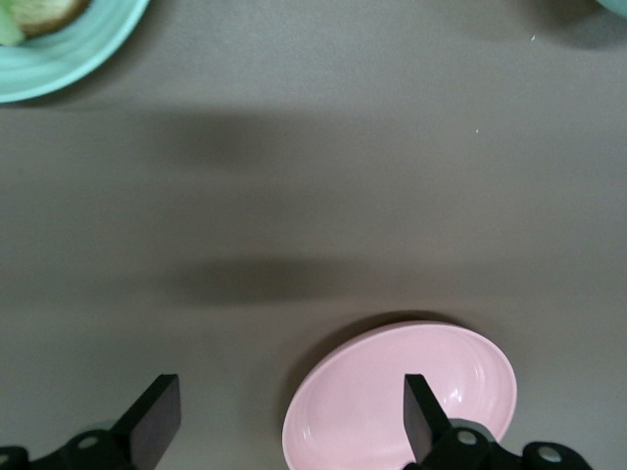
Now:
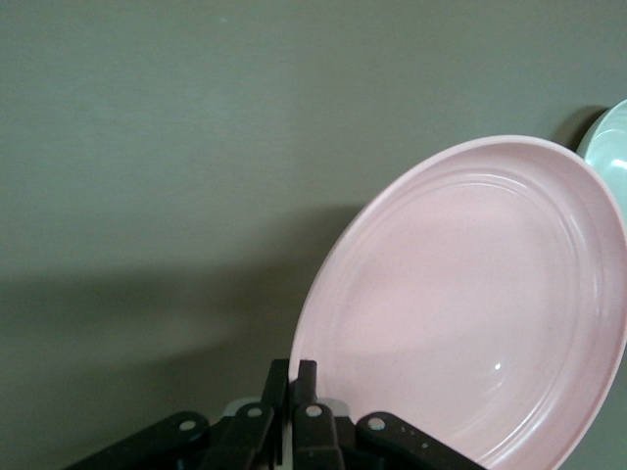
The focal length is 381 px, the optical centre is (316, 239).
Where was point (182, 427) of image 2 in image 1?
on the gripper
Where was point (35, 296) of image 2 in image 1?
[304, 340]
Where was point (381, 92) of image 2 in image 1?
[611, 180]
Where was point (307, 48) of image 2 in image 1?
[550, 145]
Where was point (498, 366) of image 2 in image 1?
out of view
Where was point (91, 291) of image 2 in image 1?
[338, 339]
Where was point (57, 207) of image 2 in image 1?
[326, 284]
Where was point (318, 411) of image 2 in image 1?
on the gripper
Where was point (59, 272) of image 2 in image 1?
[320, 327]
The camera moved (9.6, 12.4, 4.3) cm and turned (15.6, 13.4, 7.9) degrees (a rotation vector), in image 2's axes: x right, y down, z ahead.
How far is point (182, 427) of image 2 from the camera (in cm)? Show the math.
Same point in image 1: it moves with the camera, so can't triangulate
Estimated depth ≈ 10.8 cm
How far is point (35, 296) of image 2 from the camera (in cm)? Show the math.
Same point in image 1: (304, 340)
Lens distortion: small
With the camera's turn undone = (304, 340) rotated by (-15.6, -13.4, -7.9) degrees = (229, 477)
Shift in x = 229 - 35 = 194 px
Pixels from centre = 229 - 316 = -87 px
Depth = (focal length * move right - pixels from centre * move ahead) / shift = (381 * 9.6 - (-87) * 4.3) / 194 = (3657.6 - (-374.1)) / 194 = 4031.7 / 194 = 20.8 cm
